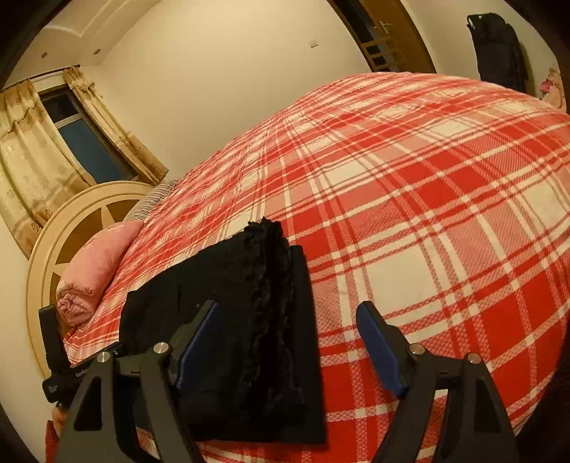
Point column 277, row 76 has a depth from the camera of 170 cm.
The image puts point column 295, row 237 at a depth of 23 cm.
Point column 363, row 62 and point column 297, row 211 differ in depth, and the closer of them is point column 297, row 211.
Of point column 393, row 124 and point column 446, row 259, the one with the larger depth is point column 393, row 124.
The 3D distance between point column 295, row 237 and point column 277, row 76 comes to 222 cm.
